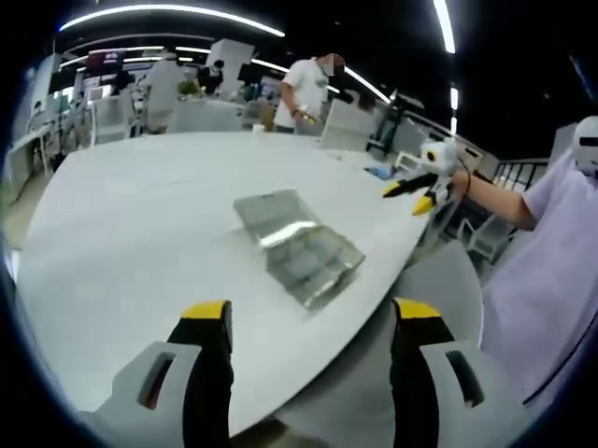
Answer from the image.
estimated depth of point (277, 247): 34 centimeters.
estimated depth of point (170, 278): 26 centimeters.
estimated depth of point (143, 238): 29 centimeters.
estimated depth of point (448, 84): 279 centimeters.
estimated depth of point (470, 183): 34 centimeters.
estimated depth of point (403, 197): 98 centimeters.
